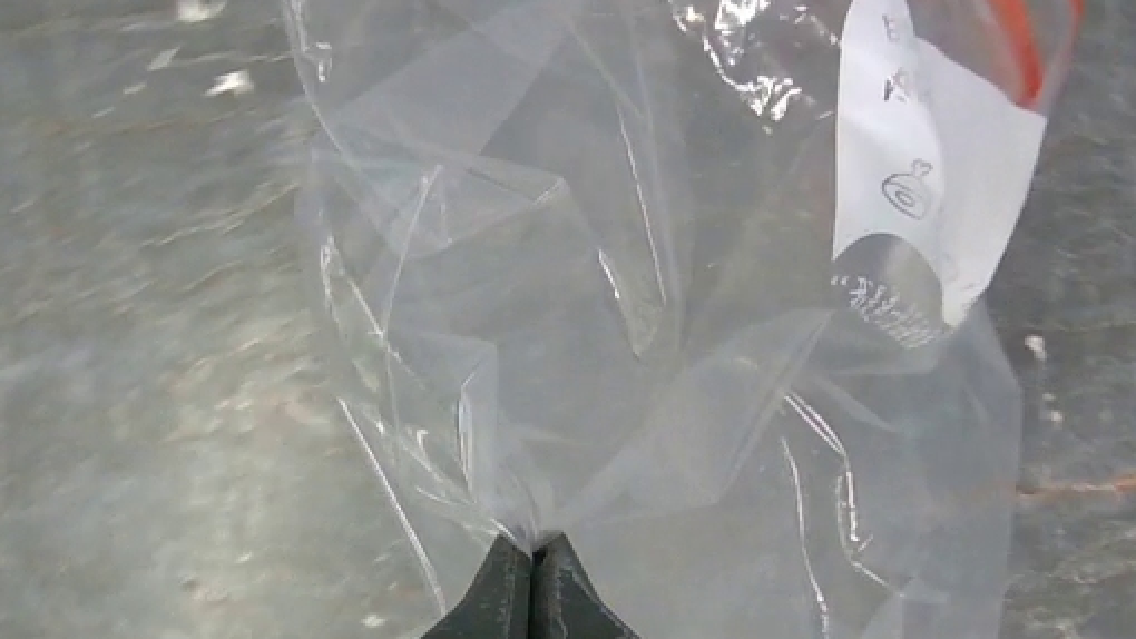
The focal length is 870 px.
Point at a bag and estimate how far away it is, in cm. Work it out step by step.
Pixel: (664, 179)
Endpoints: (319, 305), (976, 305)
Size in pixels = 976 − 319 = 657 px
True size ≈ 20.8 cm
Depth = focal length × true size / size in pixels = 870 × 20.8 / 657 = 27.5 cm
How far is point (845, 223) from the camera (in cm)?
26.6
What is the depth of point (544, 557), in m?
0.131
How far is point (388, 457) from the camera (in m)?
0.285
